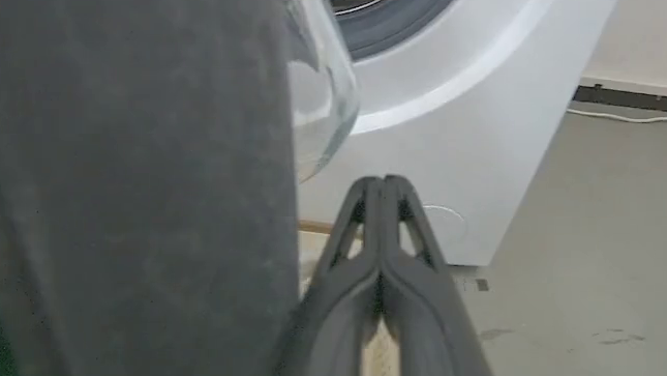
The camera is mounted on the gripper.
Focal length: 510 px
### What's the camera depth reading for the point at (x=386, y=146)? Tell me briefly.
Somewhere near 56.3 centimeters.

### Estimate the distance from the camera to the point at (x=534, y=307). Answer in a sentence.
Its depth is about 71.3 centimeters.

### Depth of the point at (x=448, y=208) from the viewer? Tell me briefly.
Roughly 63.1 centimeters from the viewpoint.

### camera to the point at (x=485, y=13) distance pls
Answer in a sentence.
I'd say 47.2 centimeters.

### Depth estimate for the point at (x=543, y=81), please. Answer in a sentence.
It's roughly 49.8 centimeters from the lens.

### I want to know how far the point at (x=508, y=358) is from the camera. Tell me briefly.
Somewhere near 64.9 centimeters.

